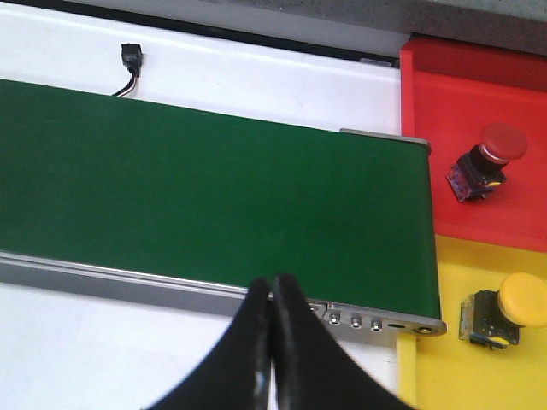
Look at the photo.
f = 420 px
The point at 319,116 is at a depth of 46 centimeters.
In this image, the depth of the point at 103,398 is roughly 30 centimeters.
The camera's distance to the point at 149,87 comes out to 46 centimeters.
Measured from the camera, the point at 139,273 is 28 centimeters away.
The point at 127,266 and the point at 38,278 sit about 8 centimeters from each other.
